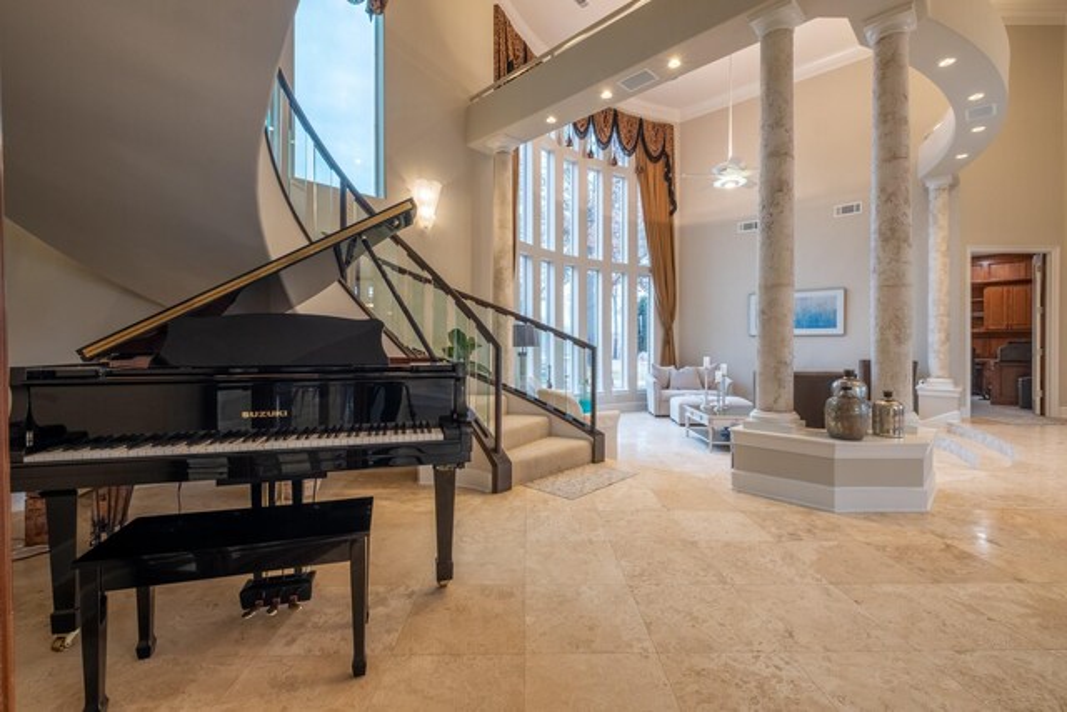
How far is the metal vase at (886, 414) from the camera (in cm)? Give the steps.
Edges: (888, 390), (888, 438)
Physical size: about 35.4 cm
Size in pixels = 438 - 390 = 48 px
Focal length: about 460 px
Distance = focal length * physical size / size in pixels = 460 * 35.4 / 48 = 339.2 cm
